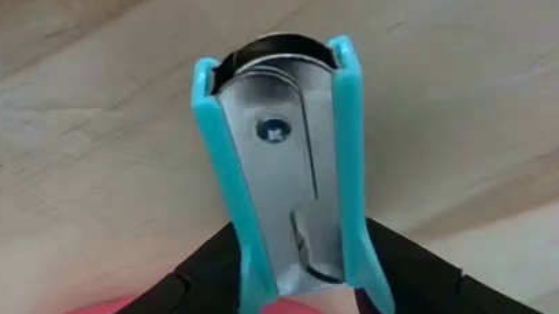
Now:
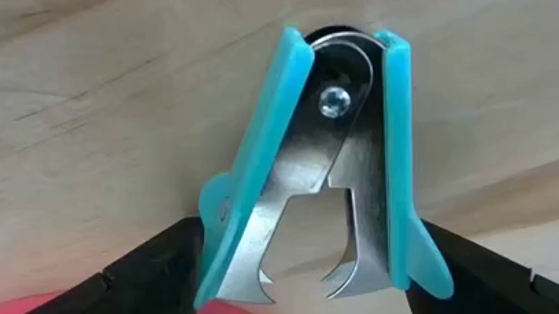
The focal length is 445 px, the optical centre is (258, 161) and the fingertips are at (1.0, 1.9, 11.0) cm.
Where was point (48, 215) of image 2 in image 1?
[101, 226]
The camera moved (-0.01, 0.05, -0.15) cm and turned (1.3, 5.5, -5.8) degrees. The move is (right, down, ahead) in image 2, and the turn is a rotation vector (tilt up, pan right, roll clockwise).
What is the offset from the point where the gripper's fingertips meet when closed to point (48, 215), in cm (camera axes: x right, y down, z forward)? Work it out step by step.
Same point in image 1: (101, 226)
Lens distortion: small
Corrected for the turn = (101, 226) rotated by (-1.3, -5.5, 5.8) degrees = (44, 220)
Disparity in y = 220 - 215 = 5 px, too small to triangulate
Depth by eye ~ 10.2 cm
Right of the camera = (x - centre x) * depth / focal length = (48 - 258) * 10.2 / 445 = -4.8 cm
Down from the camera = (y - centre y) * depth / focal length = (215 - 161) * 10.2 / 445 = 1.2 cm
From the fingertips = (right, down, depth) - fingertips = (-4.8, 1.2, 10.2) - (1.0, 1.9, 11.0) = (-5.8, -0.7, -0.8) cm
Would the fingertips close on that exact spot? no
